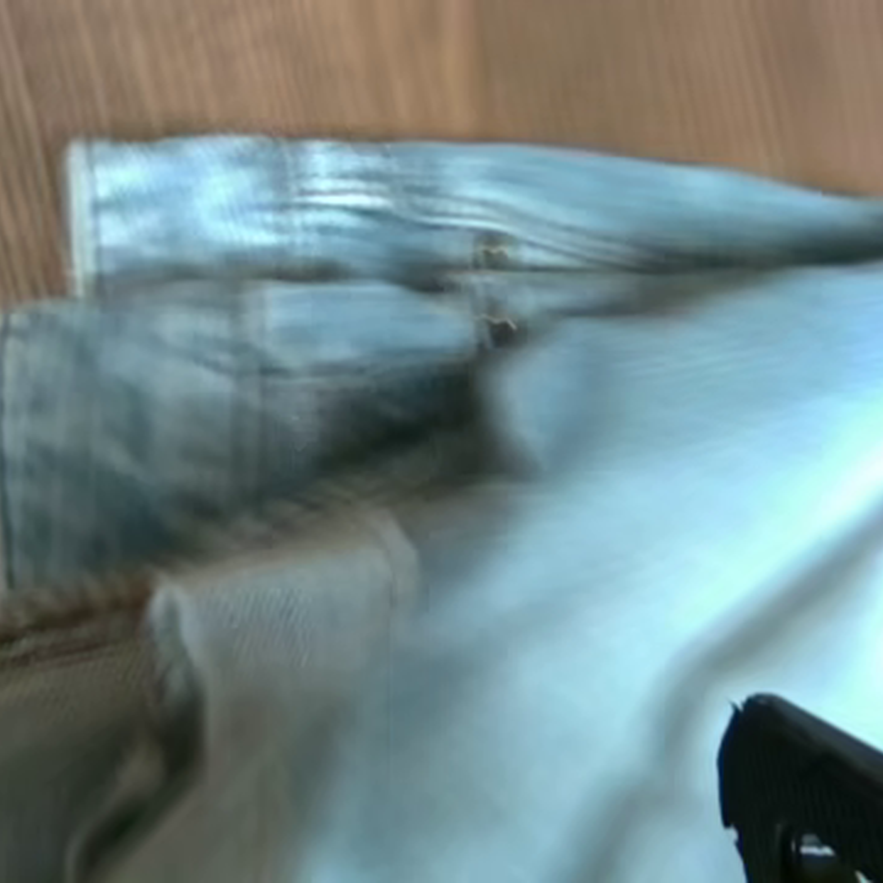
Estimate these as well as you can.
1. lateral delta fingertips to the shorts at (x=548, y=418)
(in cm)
4.8 right
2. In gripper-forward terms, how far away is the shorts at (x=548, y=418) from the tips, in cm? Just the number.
10.4
